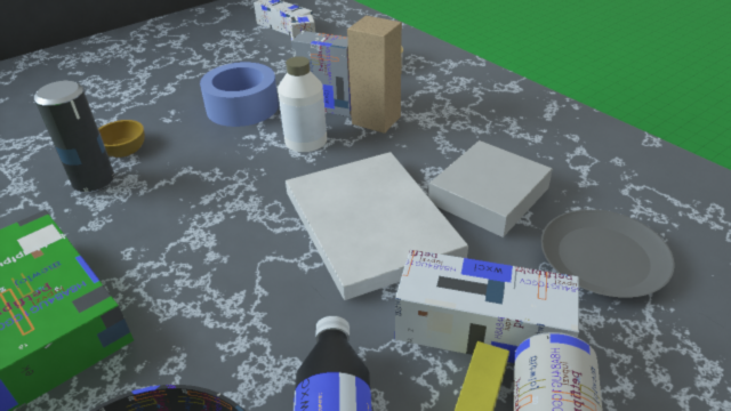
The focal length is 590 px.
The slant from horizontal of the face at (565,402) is 0 deg.
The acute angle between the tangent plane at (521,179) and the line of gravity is 90 deg.
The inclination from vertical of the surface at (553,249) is 66 deg.
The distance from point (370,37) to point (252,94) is 8 inches.
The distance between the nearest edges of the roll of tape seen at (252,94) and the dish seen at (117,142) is 4 inches.
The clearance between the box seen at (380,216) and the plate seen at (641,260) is 3 inches.
